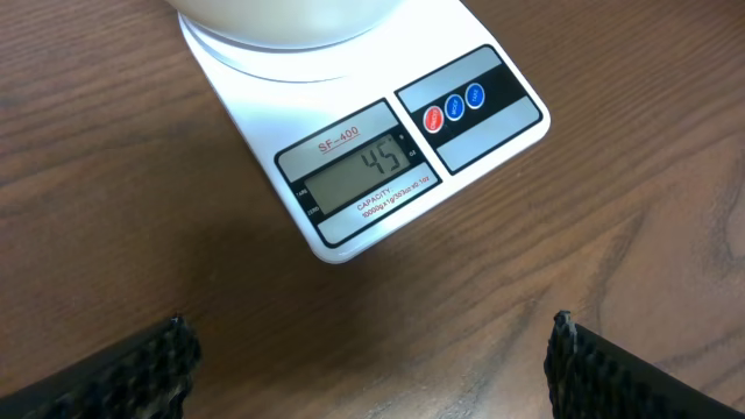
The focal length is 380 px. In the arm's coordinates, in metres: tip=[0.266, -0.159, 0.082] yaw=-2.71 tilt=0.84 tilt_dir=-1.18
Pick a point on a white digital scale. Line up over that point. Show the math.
White digital scale: at (381, 116)
Spot straight below the gripper: (363, 352)
Offset right in the picture ≈ 0.005 m
Offset up in the picture ≈ 0.114 m
Picture right, in the arm's axes = (cos(yaw), sin(yaw)) = (cos(-2.71), sin(-2.71)) = (-0.908, -0.418)
Picture up, in the arm's axes = (-sin(yaw), cos(yaw)) = (0.418, -0.908)
Move = offset right × picture right + offset up × picture up = 0.005 × (-0.908, -0.418) + 0.114 × (0.418, -0.908) = (0.043, -0.106) m
Goal = tip + move = (0.266, -0.159) + (0.043, -0.106) = (0.309, -0.265) m
Length of the move = √(0.043² + (-0.106)²) = 0.114 m
Lined up before moving (within 0.02 m)? 0.114 ≥ 0.02, so no
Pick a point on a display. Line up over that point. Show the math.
Display: at (374, 163)
Spot straight below the gripper: (363, 352)
Offset right in the picture ≈ 0.003 m
Offset up in the picture ≈ 0.089 m
Picture right, in the arm's axes = (cos(yaw), sin(yaw)) = (cos(-2.71), sin(-2.71)) = (-0.908, -0.418)
Picture up, in the arm's axes = (-sin(yaw), cos(yaw)) = (0.418, -0.908)
Move = offset right × picture right + offset up × picture up = 0.003 × (-0.908, -0.418) + 0.089 × (0.418, -0.908) = (0.034, -0.082) m
Goal = tip + move = (0.266, -0.159) + (0.034, -0.082) = (0.300, -0.241) m
Length of the move = √(0.034² + (-0.082)²) = 0.089 m
Lined up before moving (within 0.02 m)? 0.089 ≥ 0.02, so no
